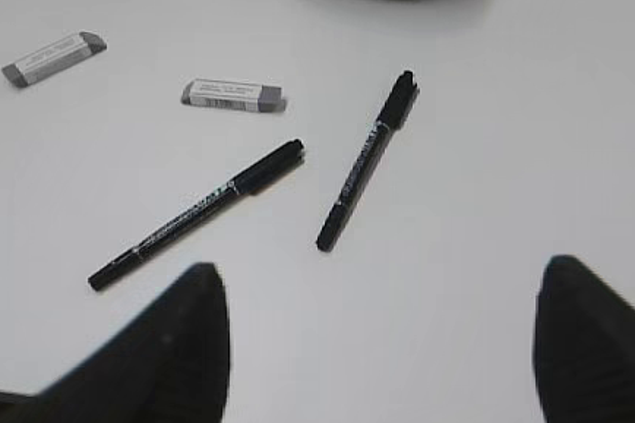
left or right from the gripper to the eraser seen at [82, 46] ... left
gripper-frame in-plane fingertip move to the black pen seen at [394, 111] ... 11 mm to the right / 79 mm down
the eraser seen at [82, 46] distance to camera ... 478 mm
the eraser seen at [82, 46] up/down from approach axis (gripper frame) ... 52 mm down
